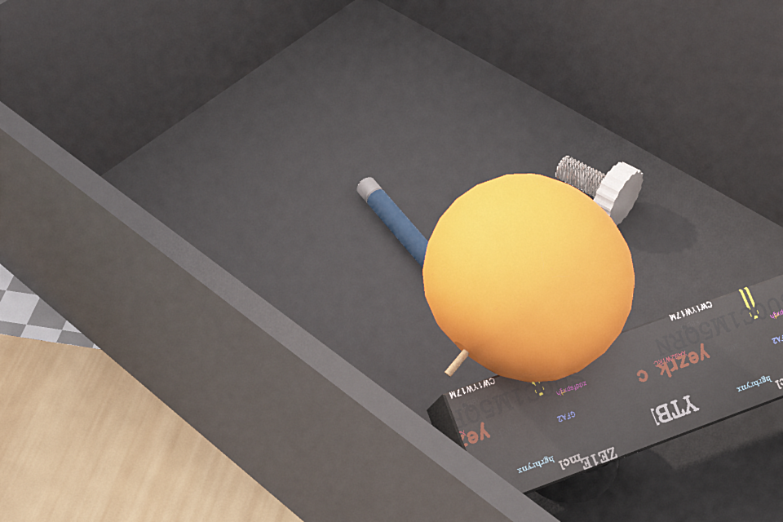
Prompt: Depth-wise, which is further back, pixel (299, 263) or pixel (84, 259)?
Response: pixel (299, 263)

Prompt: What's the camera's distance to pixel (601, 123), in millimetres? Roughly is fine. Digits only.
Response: 631

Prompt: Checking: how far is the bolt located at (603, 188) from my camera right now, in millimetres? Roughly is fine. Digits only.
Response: 571

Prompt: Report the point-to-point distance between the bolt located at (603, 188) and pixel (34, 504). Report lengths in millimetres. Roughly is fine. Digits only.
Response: 277

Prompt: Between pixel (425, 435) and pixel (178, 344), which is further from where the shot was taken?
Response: pixel (178, 344)

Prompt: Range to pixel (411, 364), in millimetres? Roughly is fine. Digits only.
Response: 542

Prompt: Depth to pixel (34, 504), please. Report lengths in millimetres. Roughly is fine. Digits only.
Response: 509

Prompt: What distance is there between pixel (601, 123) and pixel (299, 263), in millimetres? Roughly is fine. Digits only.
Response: 168

